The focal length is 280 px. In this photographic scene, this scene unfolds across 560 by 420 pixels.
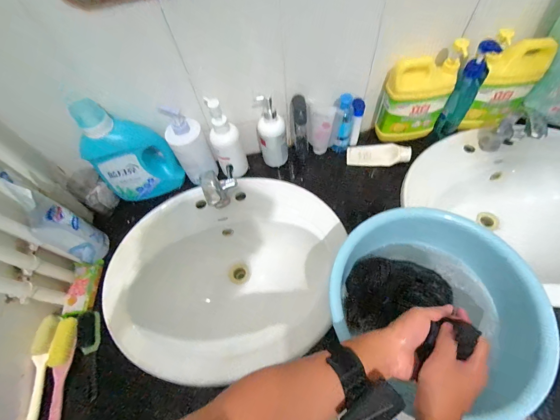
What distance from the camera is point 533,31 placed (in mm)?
596

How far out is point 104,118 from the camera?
1.854 ft

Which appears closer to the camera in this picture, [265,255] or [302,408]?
[302,408]

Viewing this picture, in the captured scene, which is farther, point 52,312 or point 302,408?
point 52,312

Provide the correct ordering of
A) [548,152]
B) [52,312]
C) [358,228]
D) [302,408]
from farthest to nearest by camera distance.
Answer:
1. [548,152]
2. [52,312]
3. [358,228]
4. [302,408]

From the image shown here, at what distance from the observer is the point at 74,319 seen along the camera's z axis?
0.584m

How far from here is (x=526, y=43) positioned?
1.913 ft

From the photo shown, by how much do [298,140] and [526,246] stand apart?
0.657 meters

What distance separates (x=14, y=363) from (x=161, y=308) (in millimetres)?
256

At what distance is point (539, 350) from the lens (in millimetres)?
416

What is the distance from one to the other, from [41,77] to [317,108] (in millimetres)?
573

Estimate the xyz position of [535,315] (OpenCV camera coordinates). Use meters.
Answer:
(0.398, 0.165, 0.438)

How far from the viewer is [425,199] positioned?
2.246 feet

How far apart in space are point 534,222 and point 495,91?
354 millimetres

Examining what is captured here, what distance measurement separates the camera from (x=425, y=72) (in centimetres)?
59.6

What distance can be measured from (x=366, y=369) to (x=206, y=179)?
0.438 meters

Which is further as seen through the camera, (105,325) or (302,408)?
(105,325)

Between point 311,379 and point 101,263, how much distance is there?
54.4 cm

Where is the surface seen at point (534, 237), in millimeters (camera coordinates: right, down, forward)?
(657, 70, 723)

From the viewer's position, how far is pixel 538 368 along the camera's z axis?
15.92 inches

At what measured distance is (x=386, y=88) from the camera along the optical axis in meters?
0.654

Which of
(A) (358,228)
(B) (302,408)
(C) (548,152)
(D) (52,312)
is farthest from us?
(C) (548,152)

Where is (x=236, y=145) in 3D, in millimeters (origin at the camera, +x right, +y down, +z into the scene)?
(-105, -158, 680)
